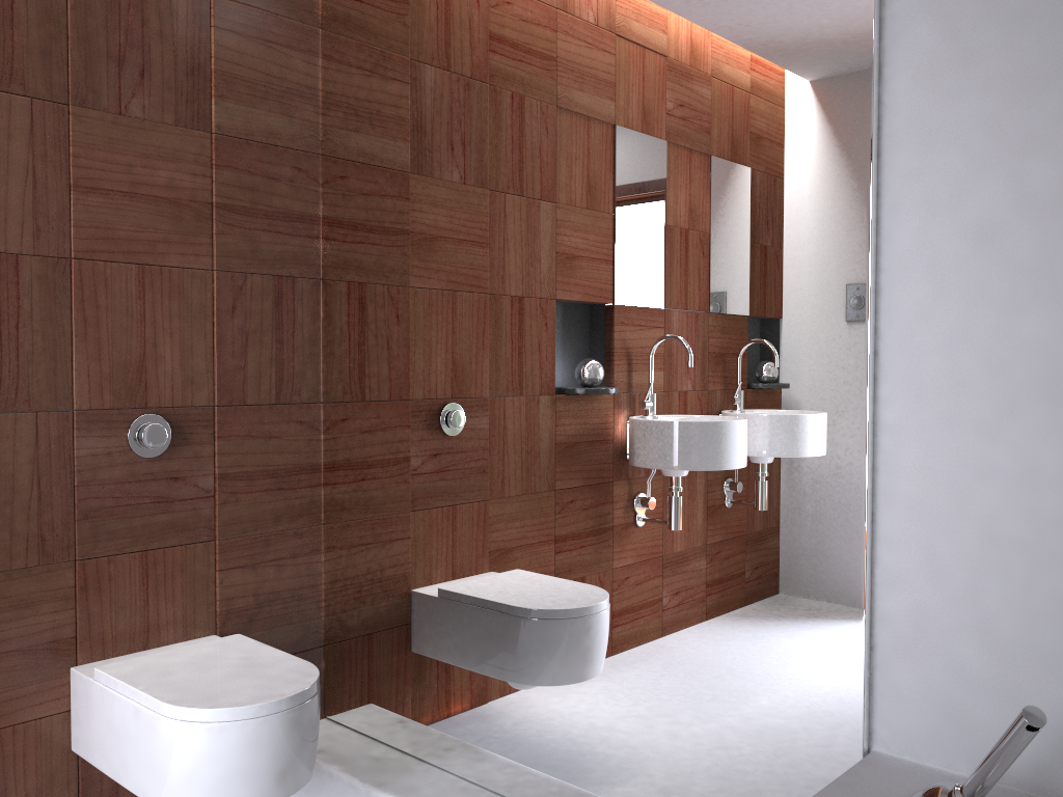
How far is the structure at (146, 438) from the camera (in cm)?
203.9
